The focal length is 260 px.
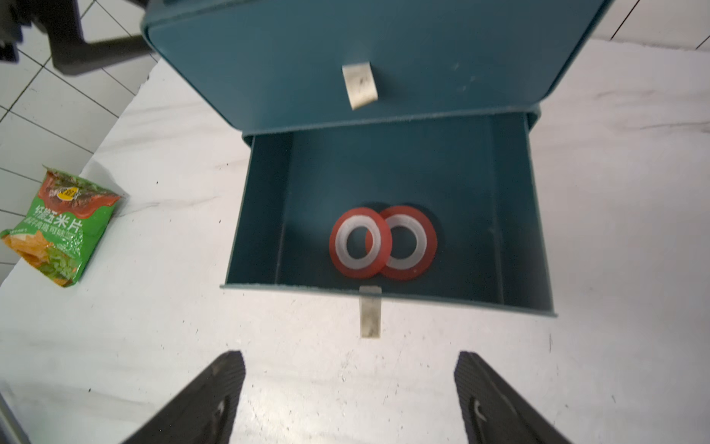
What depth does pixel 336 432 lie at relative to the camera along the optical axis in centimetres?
24.4

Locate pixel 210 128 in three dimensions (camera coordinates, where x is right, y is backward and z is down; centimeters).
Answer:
(-23.3, -40.7, -14.0)

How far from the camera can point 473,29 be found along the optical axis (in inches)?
4.07

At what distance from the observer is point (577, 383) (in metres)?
0.218

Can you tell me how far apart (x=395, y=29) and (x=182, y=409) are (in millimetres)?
141

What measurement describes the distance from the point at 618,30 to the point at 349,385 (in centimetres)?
48.2

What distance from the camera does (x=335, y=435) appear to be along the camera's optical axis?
0.797 ft

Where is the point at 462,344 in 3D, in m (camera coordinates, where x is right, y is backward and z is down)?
(0.101, -0.244, 0.108)

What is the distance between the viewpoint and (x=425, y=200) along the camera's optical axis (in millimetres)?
213

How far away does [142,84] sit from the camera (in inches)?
19.11

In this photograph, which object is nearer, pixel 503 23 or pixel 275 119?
pixel 503 23

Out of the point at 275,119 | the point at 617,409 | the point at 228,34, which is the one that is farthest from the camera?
the point at 617,409

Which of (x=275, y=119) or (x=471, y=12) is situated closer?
(x=471, y=12)

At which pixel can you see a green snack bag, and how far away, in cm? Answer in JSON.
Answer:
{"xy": [60, 225], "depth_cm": 35.8}

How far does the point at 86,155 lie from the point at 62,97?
97mm

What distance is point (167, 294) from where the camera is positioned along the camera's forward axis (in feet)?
1.082

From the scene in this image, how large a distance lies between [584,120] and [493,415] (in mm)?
333

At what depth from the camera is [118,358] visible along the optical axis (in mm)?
317
